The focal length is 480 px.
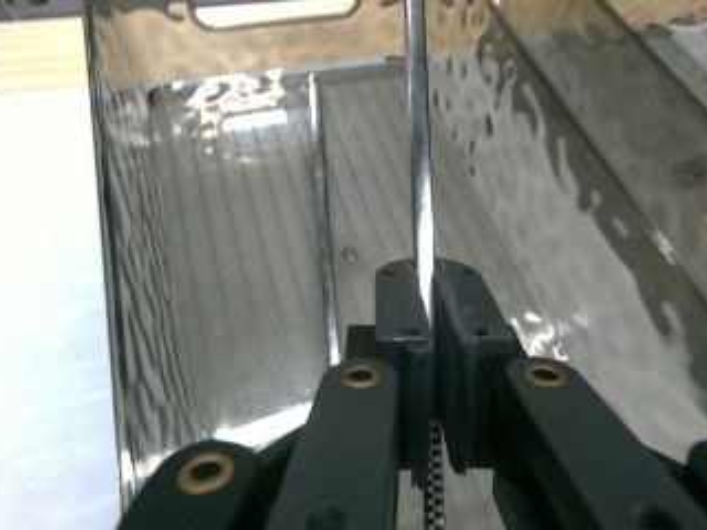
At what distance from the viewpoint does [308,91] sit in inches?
10.54

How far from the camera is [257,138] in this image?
0.813 ft

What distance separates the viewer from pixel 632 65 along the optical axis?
19.4cm

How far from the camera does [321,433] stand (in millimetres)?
59

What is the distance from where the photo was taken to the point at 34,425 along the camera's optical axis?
173mm

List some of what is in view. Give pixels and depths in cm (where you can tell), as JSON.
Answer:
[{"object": "metal rod", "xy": [420, 142]}, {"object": "bin", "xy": [138, 274], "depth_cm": 14.4}]

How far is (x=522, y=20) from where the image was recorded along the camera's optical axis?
25.9cm

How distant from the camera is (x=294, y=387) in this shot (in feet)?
0.601

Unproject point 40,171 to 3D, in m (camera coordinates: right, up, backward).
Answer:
(-0.145, 0.044, -0.231)

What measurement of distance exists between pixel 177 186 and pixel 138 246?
8.3 centimetres

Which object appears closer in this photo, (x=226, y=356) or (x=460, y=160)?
(x=226, y=356)

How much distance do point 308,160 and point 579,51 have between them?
141mm

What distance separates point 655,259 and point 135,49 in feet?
0.818

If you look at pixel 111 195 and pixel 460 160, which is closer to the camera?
pixel 111 195

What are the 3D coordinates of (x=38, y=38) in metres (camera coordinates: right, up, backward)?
(-0.196, 0.142, -0.311)

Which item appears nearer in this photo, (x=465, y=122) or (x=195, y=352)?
(x=195, y=352)

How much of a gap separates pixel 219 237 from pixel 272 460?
0.163m

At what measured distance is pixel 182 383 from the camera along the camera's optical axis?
174 millimetres
